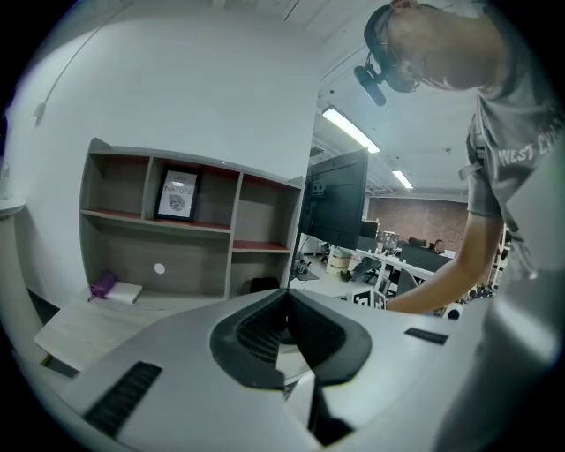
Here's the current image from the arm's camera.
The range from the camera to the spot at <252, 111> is 20.3in.
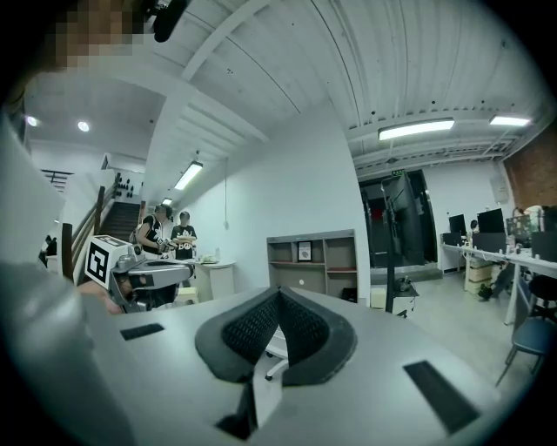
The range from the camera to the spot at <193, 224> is 117.3in.
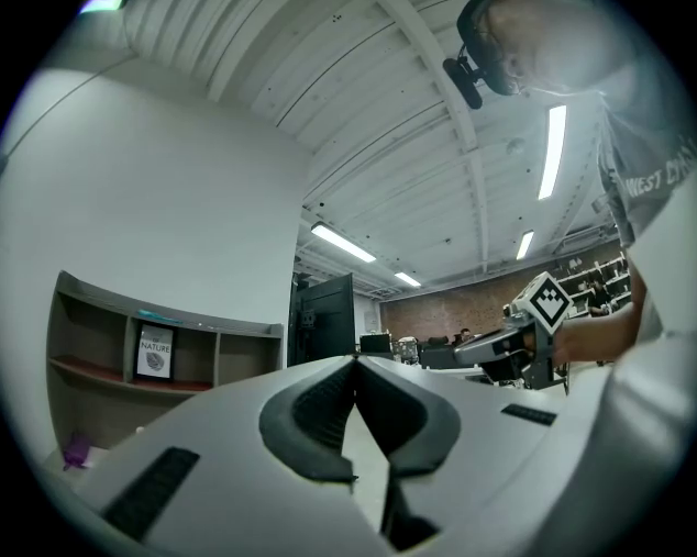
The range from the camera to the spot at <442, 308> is 180.1in.
